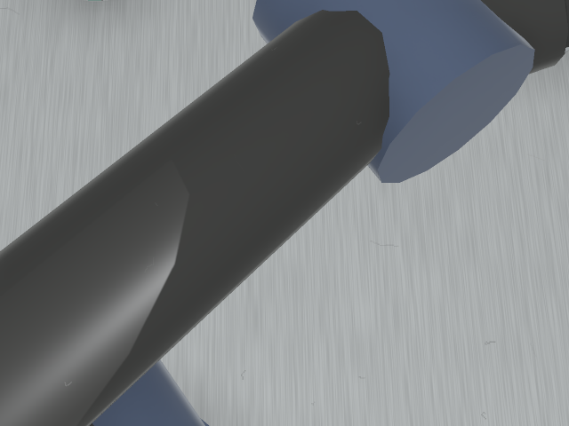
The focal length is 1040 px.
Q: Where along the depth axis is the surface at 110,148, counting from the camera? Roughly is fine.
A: 69 centimetres
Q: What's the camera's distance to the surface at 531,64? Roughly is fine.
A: 46 centimetres
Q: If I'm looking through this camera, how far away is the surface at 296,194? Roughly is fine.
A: 40 centimetres
